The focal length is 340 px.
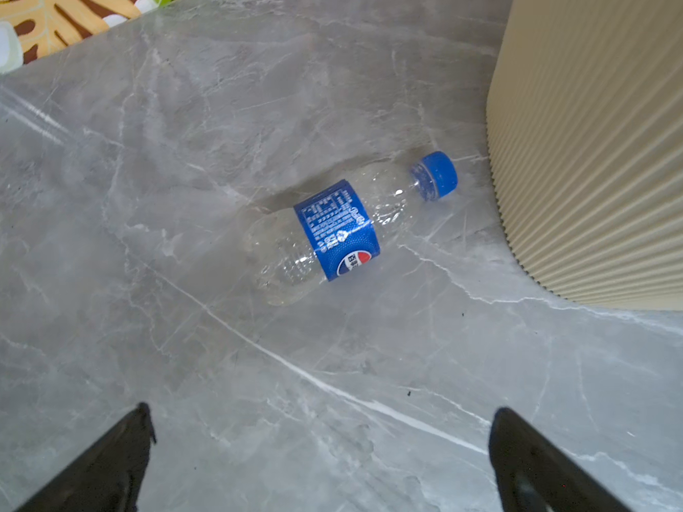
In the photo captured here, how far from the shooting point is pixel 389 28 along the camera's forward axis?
1.058 ft

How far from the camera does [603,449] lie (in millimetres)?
225

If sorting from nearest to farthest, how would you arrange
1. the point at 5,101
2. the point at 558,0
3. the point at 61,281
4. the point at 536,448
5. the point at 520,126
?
the point at 536,448
the point at 558,0
the point at 520,126
the point at 61,281
the point at 5,101

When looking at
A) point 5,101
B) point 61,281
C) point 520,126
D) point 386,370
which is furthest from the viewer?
point 5,101

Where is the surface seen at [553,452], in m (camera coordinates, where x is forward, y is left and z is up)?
(0.081, -0.046, -0.040)

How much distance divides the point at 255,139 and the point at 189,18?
18.2cm

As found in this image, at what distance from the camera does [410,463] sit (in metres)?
0.236

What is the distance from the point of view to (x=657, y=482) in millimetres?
219

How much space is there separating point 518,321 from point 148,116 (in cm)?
37.9

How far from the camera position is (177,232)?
30.0 cm

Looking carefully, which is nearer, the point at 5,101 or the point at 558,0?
the point at 558,0

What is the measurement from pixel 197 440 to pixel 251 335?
0.080 m

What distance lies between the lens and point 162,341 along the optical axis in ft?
0.912

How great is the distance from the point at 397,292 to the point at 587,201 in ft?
0.437

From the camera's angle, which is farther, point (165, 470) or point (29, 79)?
point (29, 79)

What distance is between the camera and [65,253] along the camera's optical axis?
0.312 m

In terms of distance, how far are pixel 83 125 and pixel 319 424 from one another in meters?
0.372

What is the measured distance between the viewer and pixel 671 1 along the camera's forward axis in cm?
9.4

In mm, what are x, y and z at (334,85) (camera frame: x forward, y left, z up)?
(315, 8, 151)

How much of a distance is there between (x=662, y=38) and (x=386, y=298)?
193 millimetres

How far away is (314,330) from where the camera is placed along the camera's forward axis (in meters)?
0.264

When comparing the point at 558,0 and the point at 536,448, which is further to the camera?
the point at 558,0

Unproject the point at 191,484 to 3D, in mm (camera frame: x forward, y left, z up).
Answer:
(250, 109, -154)
